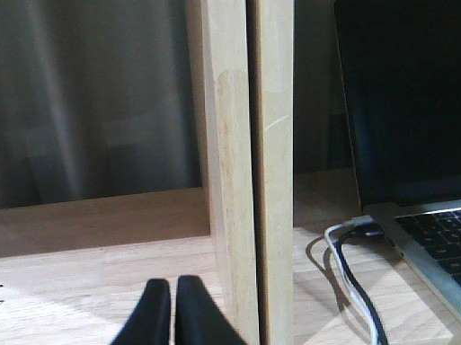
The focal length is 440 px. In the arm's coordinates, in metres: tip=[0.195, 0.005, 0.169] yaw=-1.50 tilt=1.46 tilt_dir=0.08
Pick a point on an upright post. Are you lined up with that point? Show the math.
Upright post: pixel (246, 180)
Where the gripper would land, going straight down: below the picture
Error right in the picture ~ 0.041 m
Error up in the picture ~ 0.135 m
Picture right, in the arm's axes = (cos(yaw), sin(yaw)) = (cos(-1.50), sin(-1.50)) = (0.071, -0.997)
Picture up, in the arm's axes = (-sin(yaw), cos(yaw)) = (0.997, 0.071)
Move = error right * picture right + error up * picture up = 0.041 * (0.071, -0.997) + 0.135 * (0.997, 0.071) = (0.138, -0.031) m
Target = tip + move = (0.195, 0.005) + (0.138, -0.031) = (0.333, -0.026) m
Length of the move = sqrt(0.138**2 + (-0.031)**2) = 0.141 m
Lined up (within 0.02 m)? 0.141 >= 0.02, so no
